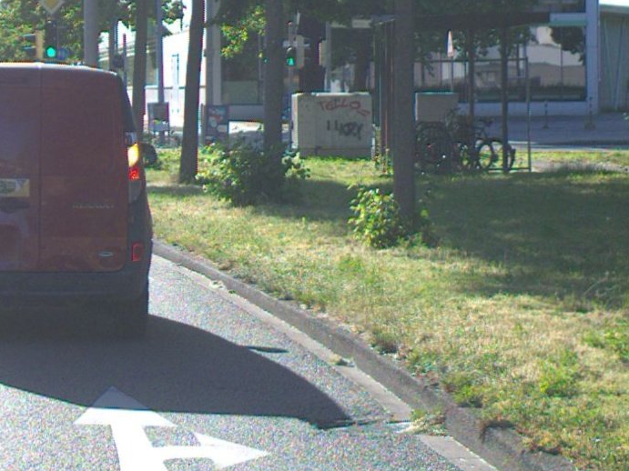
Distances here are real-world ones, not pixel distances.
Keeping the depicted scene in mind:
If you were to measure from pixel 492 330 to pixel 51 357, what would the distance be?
9.39 feet

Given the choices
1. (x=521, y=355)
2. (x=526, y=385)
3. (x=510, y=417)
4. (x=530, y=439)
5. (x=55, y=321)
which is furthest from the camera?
(x=55, y=321)

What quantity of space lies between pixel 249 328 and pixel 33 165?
3816 mm

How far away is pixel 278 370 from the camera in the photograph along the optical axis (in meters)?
19.1

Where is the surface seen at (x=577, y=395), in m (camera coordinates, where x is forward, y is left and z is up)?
(14.81, -1.24, -0.75)

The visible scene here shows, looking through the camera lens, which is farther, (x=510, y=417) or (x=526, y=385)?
(x=526, y=385)

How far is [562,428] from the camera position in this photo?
45.1ft

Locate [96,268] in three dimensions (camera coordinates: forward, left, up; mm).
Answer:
(19207, 1342, -204)

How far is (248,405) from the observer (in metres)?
16.9

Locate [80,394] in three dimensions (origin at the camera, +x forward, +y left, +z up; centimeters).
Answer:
(1716, 129, -87)

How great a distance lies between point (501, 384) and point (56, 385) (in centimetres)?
296

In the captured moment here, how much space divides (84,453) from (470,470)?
1.79 m

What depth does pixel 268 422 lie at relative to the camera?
1614 centimetres

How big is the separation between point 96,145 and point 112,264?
0.74m

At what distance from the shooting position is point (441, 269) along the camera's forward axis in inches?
1028

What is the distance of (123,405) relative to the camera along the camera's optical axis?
1669cm

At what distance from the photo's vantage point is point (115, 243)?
63.1 ft

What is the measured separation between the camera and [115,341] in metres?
20.9

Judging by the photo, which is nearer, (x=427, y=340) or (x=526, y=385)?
(x=526, y=385)

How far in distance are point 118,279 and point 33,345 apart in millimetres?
1473

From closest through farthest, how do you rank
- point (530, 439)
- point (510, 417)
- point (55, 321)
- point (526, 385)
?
point (530, 439) → point (510, 417) → point (526, 385) → point (55, 321)

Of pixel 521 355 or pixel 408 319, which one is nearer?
pixel 521 355

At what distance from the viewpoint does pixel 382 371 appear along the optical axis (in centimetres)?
1884
